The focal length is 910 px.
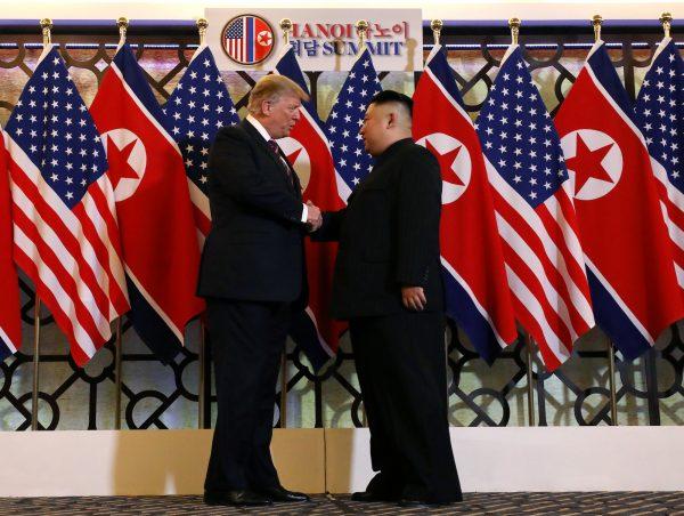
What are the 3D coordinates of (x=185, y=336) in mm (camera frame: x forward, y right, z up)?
(4070, -702, -350)

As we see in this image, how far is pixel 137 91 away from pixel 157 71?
335 mm

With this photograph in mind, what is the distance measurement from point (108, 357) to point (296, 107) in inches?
60.3

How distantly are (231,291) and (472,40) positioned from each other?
1936 millimetres

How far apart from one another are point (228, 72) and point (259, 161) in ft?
4.02

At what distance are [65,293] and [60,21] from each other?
129cm

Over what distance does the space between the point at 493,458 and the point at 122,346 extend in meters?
1.69

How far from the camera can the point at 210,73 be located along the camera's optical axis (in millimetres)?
3967

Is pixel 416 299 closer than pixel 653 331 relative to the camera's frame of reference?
Yes

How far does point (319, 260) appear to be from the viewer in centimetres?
382

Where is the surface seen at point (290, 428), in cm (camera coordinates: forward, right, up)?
(383, -22, -72)

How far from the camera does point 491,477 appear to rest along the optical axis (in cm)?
371

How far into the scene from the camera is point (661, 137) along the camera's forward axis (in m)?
3.96

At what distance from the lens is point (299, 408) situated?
4105 millimetres

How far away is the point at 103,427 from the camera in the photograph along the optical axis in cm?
405

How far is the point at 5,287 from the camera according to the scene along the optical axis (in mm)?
3740

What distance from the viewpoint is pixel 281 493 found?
3.15 metres

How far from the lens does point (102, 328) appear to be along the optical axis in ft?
12.3

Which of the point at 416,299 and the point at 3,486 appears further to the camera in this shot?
the point at 3,486

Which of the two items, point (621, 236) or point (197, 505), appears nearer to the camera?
point (197, 505)

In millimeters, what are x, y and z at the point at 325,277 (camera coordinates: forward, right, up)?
(3824, -70, -84)
